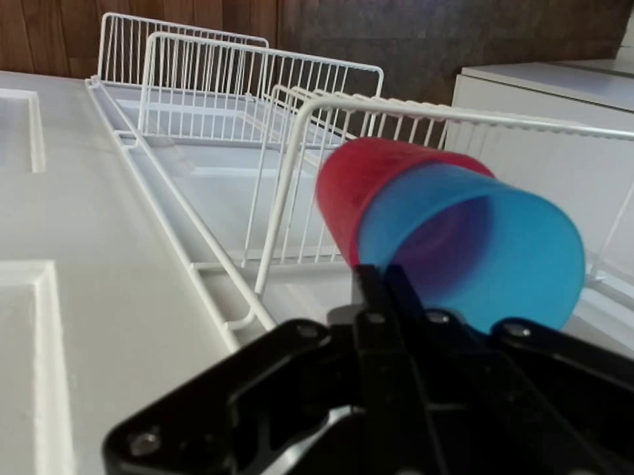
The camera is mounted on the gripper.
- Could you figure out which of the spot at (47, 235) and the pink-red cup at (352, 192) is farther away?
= spot at (47, 235)
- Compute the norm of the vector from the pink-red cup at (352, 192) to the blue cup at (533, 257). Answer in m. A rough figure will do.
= 0.07
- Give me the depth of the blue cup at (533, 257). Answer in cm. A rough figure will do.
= 19
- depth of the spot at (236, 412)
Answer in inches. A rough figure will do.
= 4
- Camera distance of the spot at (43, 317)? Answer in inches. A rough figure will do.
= 9
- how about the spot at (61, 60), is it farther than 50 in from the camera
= Nope.
